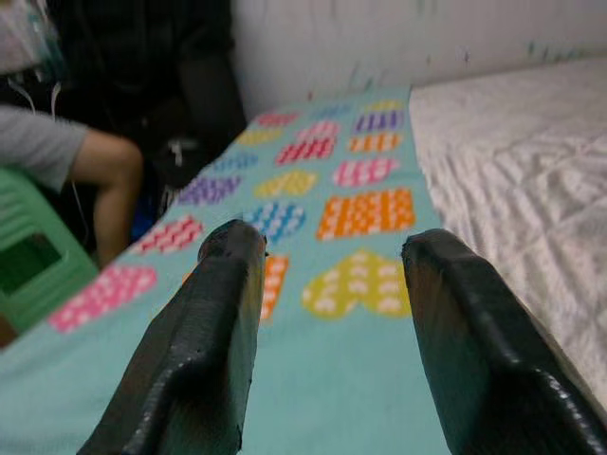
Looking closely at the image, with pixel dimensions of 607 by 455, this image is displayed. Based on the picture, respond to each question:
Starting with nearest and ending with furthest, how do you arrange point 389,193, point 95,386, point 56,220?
point 95,386 → point 389,193 → point 56,220

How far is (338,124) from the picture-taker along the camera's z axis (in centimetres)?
101.2

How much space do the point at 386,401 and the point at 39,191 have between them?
1014mm

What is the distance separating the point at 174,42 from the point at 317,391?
1.002 m

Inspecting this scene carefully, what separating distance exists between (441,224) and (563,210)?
0.463ft

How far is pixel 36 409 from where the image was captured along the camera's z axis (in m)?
0.340

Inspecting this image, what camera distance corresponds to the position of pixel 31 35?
1276 millimetres

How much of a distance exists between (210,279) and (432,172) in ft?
2.010

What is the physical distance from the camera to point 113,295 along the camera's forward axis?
1.596 ft

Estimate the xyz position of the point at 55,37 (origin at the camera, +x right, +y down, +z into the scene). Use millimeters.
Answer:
(-841, -631, 1298)

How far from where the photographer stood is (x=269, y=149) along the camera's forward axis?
93.5cm

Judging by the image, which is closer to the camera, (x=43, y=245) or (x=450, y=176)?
(x=450, y=176)

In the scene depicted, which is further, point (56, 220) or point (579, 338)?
point (56, 220)

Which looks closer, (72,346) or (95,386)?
(95,386)

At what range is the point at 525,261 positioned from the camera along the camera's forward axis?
39.1 centimetres

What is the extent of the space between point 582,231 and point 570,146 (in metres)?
0.272

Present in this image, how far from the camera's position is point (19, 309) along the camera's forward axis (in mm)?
883

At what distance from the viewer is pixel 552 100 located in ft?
2.781

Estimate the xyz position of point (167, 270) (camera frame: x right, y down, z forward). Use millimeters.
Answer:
(-185, 63, 519)

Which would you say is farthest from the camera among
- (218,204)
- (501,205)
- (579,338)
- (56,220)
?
(56,220)

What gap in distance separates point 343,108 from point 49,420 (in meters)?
1.025

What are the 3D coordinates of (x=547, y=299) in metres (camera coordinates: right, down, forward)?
(0.215, 0.066, 0.340)

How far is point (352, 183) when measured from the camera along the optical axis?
65.8cm
